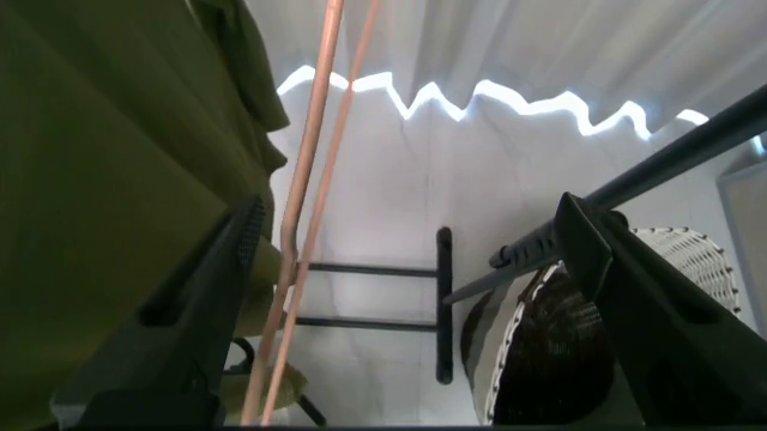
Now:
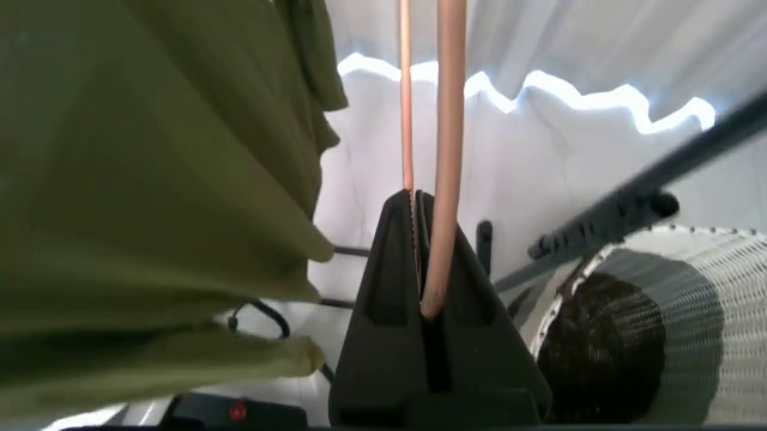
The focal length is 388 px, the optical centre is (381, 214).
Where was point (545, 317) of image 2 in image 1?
[510, 325]
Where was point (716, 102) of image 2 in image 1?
[646, 105]
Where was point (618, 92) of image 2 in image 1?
[561, 99]
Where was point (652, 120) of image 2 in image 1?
[592, 123]
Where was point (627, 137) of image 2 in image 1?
[571, 139]
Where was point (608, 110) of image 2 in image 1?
[552, 114]
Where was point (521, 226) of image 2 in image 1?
[479, 231]
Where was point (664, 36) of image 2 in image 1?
[598, 47]
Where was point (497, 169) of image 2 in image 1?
[453, 176]
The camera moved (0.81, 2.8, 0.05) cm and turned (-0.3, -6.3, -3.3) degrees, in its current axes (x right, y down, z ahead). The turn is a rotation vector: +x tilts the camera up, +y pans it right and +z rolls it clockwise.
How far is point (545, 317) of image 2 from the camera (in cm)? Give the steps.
Match in image 1: (510, 325)
Lens distortion: small
Without the rotation = (510, 325) rotated by (0.3, 6.3, 3.3) degrees = (552, 336)
Parallax in y = 336 - 317 = 19 px
Pixels from centre = 336 - 214 = 122 px
Depth = (focal length * move down - pixels from centre * move ahead) / parallax = (388 * 2.8 - 122 * 0.05) / 19 = (1086.4 - 6.1) / 19 = 1080.3 / 19 = 56.9 cm
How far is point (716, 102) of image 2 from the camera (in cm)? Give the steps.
Match in image 1: (646, 105)
Lens distortion: small
Without the rotation = (646, 105) rotated by (0.3, 6.3, 3.3) degrees = (721, 111)
Parallax in y = 111 - 102 = 9 px, too small to triangulate
Estimated depth ≈ 111.8 cm
